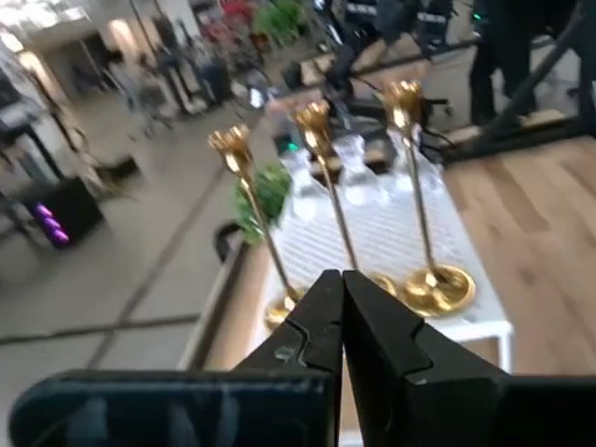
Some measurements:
point (333, 307) depth: 0.08 metres
point (27, 60) to point (333, 307) dist: 5.46 metres
depth to point (410, 245): 0.45 metres
lens-to-point (27, 60) distance: 4.35 metres
sensor-to-point (145, 180) distance: 4.45 metres
